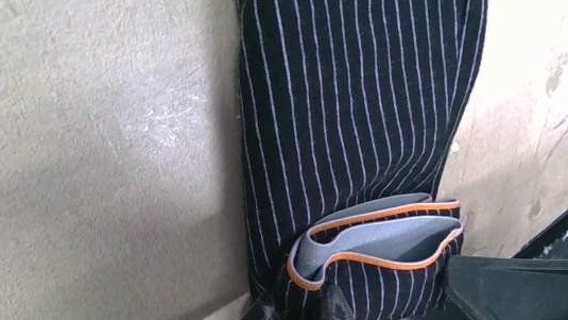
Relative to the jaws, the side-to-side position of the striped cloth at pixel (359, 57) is 0.017 m to the right.
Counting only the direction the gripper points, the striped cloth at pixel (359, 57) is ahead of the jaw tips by 0.049 m.
